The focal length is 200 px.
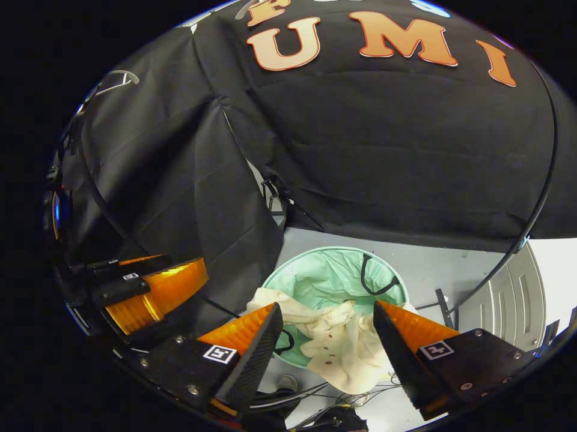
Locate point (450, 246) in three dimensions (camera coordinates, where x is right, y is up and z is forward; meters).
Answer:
(0.928, -0.205, 0.808)

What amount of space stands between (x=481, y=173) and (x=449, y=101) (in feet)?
1.23

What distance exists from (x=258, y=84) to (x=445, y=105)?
73.4cm

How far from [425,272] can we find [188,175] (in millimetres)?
1319

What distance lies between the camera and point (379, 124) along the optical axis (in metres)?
0.57

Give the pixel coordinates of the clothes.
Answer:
(334, 342)

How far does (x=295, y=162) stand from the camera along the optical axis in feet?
2.76

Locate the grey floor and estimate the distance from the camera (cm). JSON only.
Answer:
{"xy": [454, 276], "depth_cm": 73.1}

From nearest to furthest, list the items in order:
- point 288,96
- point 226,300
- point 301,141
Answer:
1. point 288,96
2. point 301,141
3. point 226,300

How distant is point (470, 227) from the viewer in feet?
2.20

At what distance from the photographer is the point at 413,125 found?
511mm

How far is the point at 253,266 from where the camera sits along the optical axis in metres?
1.06

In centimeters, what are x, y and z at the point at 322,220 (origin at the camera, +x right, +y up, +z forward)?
(18.6, -2.8, 104.4)

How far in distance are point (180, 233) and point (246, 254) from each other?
15.41 inches

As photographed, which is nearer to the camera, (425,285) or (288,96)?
(288,96)

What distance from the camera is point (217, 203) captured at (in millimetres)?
851

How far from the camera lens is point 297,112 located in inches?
26.07

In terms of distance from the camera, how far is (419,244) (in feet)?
2.95

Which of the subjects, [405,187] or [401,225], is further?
[401,225]

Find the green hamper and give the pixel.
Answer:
(328, 270)
